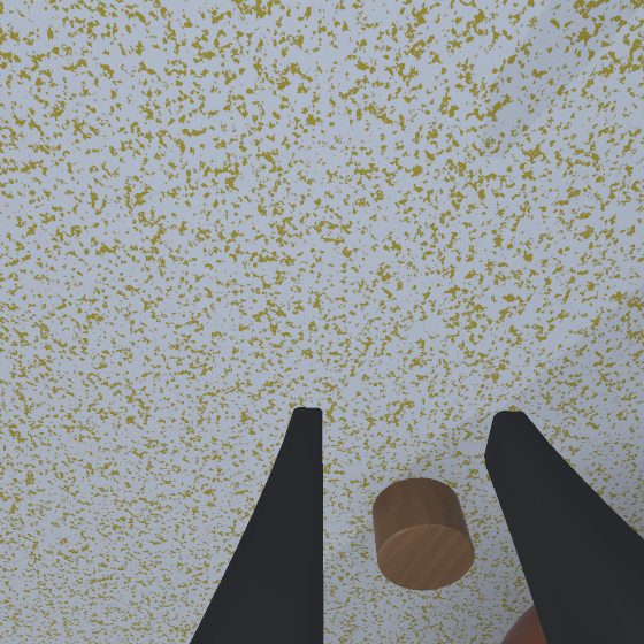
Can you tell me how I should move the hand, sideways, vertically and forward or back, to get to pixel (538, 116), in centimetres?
3.4 cm to the right, then 6.3 cm up, then 4.5 cm forward
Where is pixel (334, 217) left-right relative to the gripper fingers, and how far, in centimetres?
1.6 cm to the left
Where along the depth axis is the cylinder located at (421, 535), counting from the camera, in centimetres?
approx. 16.1 cm
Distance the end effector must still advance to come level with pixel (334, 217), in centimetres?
approx. 4.4 cm
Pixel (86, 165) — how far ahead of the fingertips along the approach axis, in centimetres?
approx. 4.5 cm
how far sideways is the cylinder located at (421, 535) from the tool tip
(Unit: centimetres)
1.3 cm to the right
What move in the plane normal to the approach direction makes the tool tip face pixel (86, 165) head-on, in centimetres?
8.0 cm to the left, then 5.1 cm up
